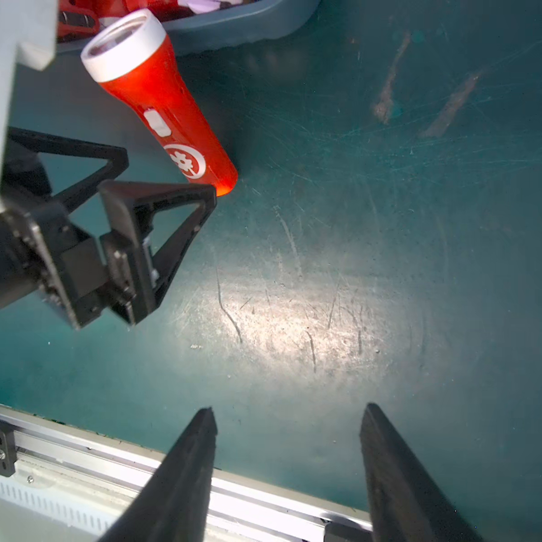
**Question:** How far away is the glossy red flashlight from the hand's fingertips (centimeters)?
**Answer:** About 18.1 cm.

